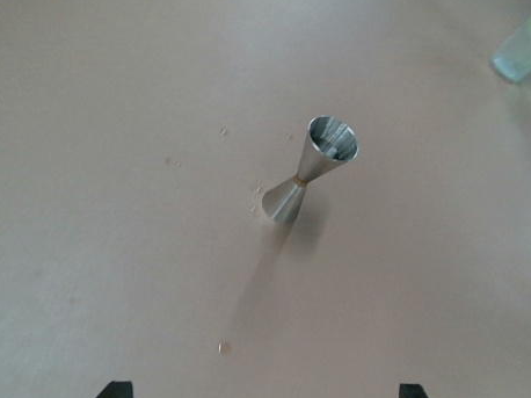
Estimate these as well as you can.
Operator: Using the camera on my hand, how far up or down is the metal jigger @ (332, 146) from where I point in millimeters?
Robot: 107 mm up.
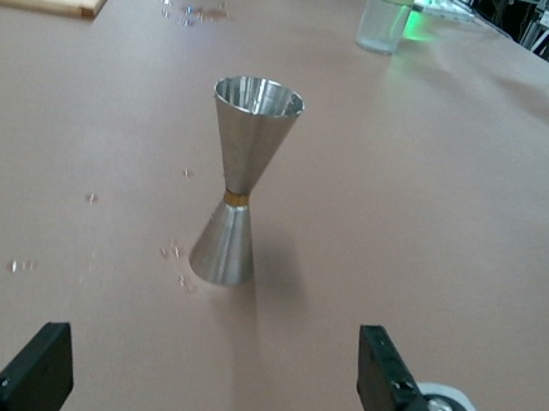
Operator: Using the camera on my hand, how far up or down is the metal jigger @ (253, 131) from where I point in millimeters?
Robot: 65 mm up.
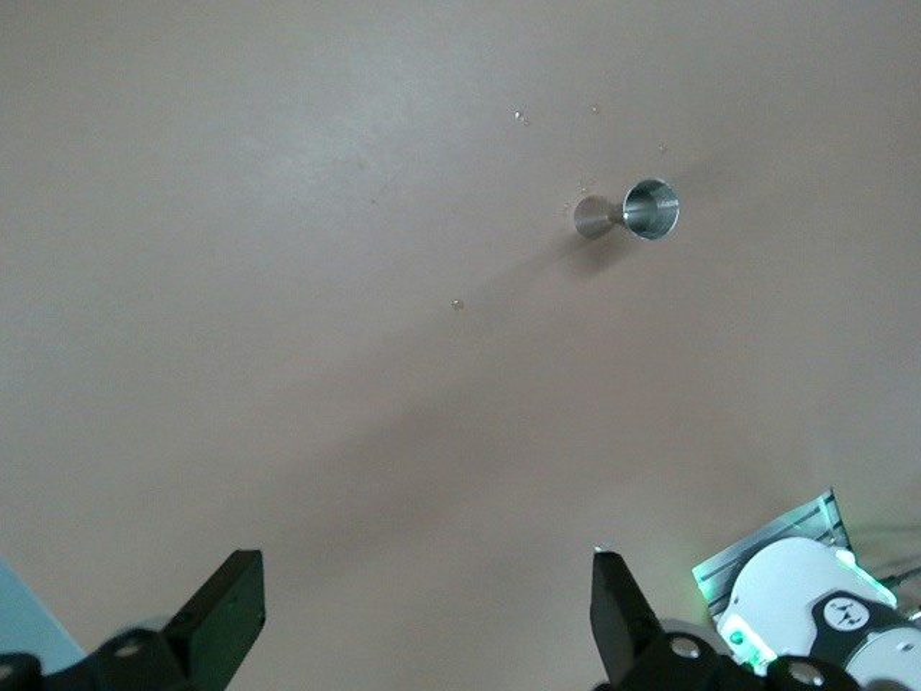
Operator: Using the camera on my hand, how far up or down is the metal jigger @ (648, 212) from where I point in millimeters?
Robot: 148 mm up.
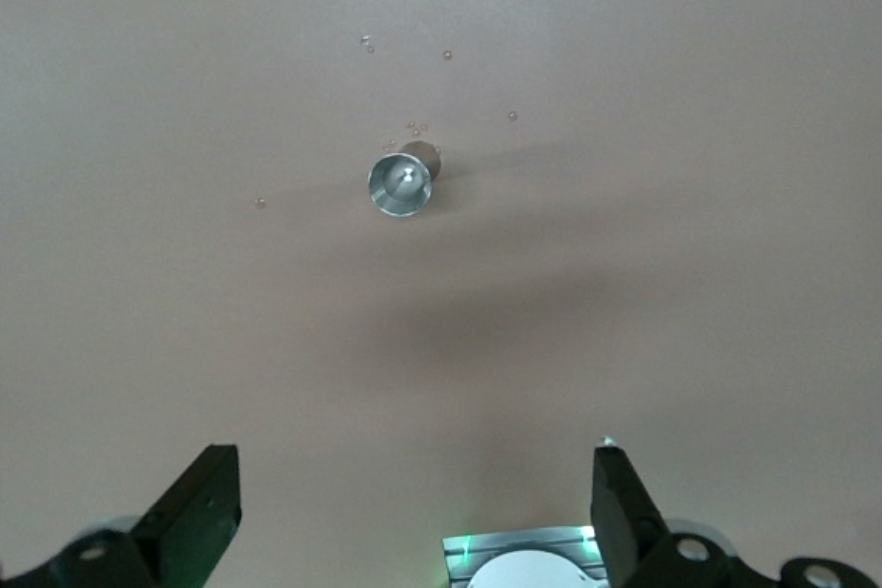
Operator: Using the camera on my hand, how far up or down is the metal jigger @ (401, 177) from where I point in millimeters?
Robot: 77 mm up.
